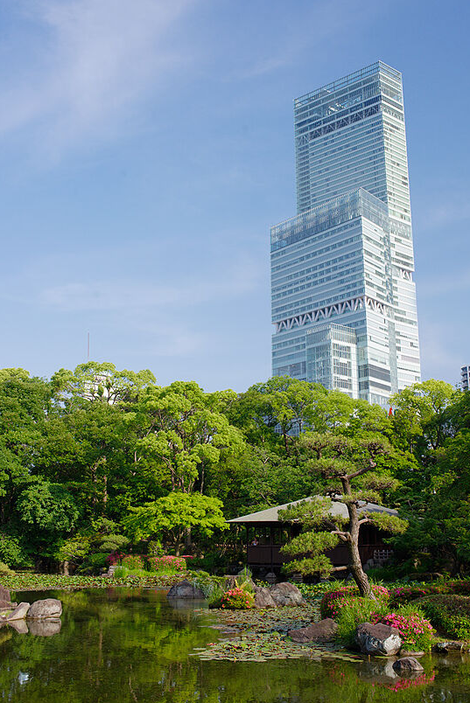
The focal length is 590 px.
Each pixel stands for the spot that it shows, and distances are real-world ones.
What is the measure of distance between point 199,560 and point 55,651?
16305mm

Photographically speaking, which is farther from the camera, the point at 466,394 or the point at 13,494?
the point at 13,494

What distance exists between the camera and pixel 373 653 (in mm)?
9923

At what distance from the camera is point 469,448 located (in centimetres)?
1243

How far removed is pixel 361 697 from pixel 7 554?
22.5 metres

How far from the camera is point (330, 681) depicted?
8.16 metres

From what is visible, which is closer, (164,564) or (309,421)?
(164,564)

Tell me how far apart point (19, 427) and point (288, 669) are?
21372 millimetres

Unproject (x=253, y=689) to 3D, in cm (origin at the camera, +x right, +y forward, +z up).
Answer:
(24, 782, -445)

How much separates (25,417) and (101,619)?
1534cm

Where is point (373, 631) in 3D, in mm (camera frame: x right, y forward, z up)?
(2346, 10061, -4768)

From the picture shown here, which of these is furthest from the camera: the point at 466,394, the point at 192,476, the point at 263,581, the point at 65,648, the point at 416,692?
the point at 192,476

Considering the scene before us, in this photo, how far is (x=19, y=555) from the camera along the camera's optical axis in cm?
2640

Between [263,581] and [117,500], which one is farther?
[117,500]

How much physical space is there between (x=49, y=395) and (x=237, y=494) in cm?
1191

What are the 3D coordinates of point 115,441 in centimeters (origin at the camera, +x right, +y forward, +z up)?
(-572, 2843, -431)

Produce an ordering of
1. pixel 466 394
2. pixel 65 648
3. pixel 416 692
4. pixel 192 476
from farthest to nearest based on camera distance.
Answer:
pixel 192 476, pixel 466 394, pixel 65 648, pixel 416 692

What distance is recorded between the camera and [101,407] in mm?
29767

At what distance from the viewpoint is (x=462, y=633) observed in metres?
10.6

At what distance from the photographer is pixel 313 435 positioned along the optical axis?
13579mm

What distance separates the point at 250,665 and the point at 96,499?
2136 cm

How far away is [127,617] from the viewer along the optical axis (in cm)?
1462

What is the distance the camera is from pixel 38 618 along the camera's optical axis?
47.8 ft
